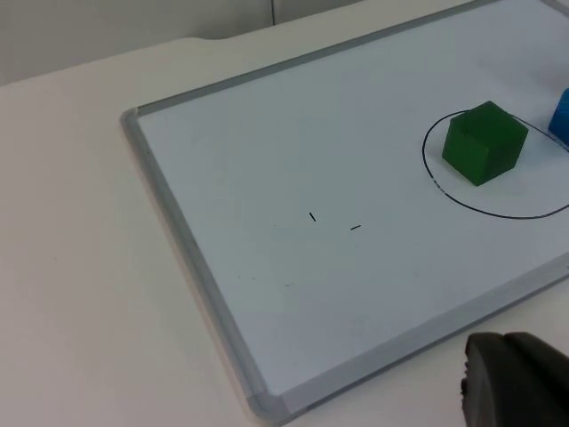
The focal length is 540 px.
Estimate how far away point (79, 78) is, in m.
0.67
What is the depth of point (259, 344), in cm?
42.2
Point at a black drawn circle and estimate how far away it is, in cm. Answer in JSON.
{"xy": [498, 215], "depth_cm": 49.7}
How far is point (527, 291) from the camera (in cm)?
44.5
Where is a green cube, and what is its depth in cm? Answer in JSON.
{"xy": [484, 142], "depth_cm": 48.4}
